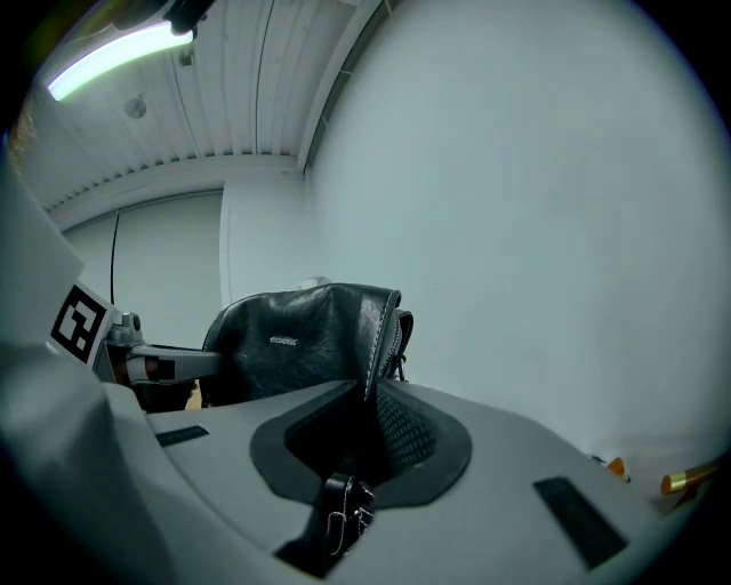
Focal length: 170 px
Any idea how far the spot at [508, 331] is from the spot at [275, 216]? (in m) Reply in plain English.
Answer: Around 2.37m, point to point.
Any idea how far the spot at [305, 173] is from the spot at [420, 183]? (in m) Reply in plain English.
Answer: Around 2.25m, point to point.
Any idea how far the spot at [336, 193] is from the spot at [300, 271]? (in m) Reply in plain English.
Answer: Around 1.07m, point to point.
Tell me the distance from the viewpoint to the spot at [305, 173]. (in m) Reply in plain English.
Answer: It's about 2.03m away.
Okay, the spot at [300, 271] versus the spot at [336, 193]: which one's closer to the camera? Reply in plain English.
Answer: Closer: the spot at [336, 193]
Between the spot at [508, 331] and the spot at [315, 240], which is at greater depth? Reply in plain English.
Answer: The spot at [315, 240] is further.
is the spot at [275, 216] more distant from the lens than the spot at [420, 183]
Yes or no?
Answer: yes
